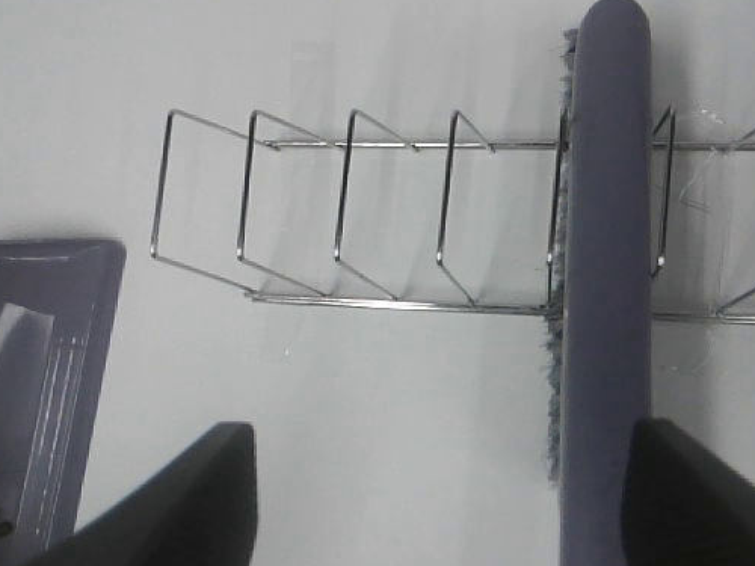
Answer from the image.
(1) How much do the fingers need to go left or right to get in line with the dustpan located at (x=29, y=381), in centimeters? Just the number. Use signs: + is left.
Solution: 21.1
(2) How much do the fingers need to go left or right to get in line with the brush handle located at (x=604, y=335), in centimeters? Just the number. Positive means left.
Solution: -6.1
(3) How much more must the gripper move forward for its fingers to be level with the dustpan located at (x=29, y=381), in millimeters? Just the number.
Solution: 261
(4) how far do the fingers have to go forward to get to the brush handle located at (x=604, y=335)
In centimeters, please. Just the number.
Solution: 13.6
